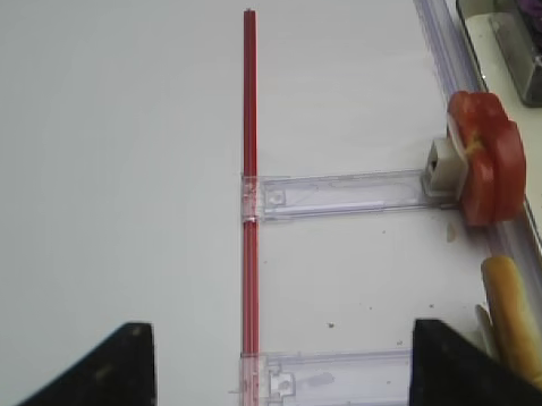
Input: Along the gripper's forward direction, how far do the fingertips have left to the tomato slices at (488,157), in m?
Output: 0.228 m or so.
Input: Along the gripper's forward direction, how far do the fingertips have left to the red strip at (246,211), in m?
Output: 0.280 m or so.
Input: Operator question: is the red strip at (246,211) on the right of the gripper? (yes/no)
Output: No.
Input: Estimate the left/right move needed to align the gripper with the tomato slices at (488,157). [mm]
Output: Close to 128 mm to the right.
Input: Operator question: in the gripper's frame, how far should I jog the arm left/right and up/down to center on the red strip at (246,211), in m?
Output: Move 0.022 m to the left and 0.065 m down.
